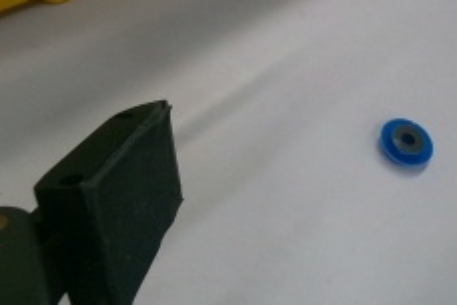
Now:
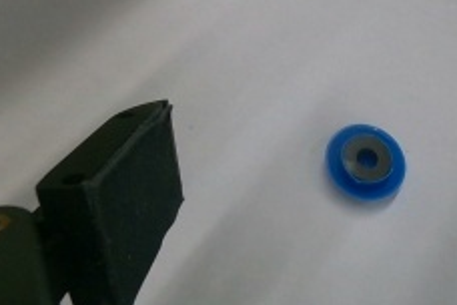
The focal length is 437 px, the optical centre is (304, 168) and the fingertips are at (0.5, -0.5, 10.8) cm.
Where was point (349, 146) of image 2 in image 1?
[395, 130]
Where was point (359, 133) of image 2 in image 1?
[401, 124]
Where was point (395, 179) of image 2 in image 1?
[427, 154]
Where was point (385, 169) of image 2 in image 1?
[420, 147]
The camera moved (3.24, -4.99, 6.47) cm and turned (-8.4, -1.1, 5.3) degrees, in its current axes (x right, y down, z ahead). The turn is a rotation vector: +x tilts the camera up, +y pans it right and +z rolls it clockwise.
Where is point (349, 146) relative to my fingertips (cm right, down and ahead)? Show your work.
In image 1: (395, 130)
Lens distortion: small
Without the rotation = (395, 130) rotated by (8.4, 1.1, -5.3) degrees = (399, 55)
Disparity in y = 55 − 146 = -91 px
Pixels from centre = 55 − 168 = -113 px
Depth = (focal length × move down − pixels from centre × move ahead) / disparity = (437 × (-4.99) − (-113) × 6.47) / (-91) = (-2180.63 − (-731.11)) / (-91) = -1449.52 / (-91) = 15.9 cm
Right of the camera = (x − centre x) × depth / focal length = (349 − 304) × 15.9 / 437 = 1.6 cm
Down from the camera = (y − centre y) × depth / focal length = (146 − 168) × 15.9 / 437 = -0.8 cm
From the fingertips = (right, down, depth) − fingertips = (1.6, -0.8, 15.9) − (0.5, -0.5, 10.8) = (1.1, -0.3, 5.1) cm
Between the fingers? no
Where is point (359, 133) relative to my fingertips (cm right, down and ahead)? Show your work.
In image 1: (401, 124)
Lens distortion: small
Without the rotation = (401, 124) rotated by (8.4, 1.1, -5.3) degrees = (405, 48)
Disparity in y = 48 − 133 = -85 px
Pixels from centre = 48 − 168 = -120 px
Depth = (focal length × move down − pixels from centre × move ahead) / disparity = (437 × (-4.99) − (-120) × 6.47) / (-85) = (-2180.63 − (-776.4)) / (-85) = -1404.23 / (-85) = 16.5 cm
Right of the camera = (x − centre x) × depth / focal length = (359 − 304) × 16.5 / 437 = 2.1 cm
Down from the camera = (y − centre y) × depth / focal length = (133 − 168) × 16.5 / 437 = -1.3 cm
From the fingertips = (right, down, depth) − fingertips = (2.1, -1.3, 16.5) − (0.5, -0.5, 10.8) = (1.6, -0.8, 5.7) cm
Between the fingers? no
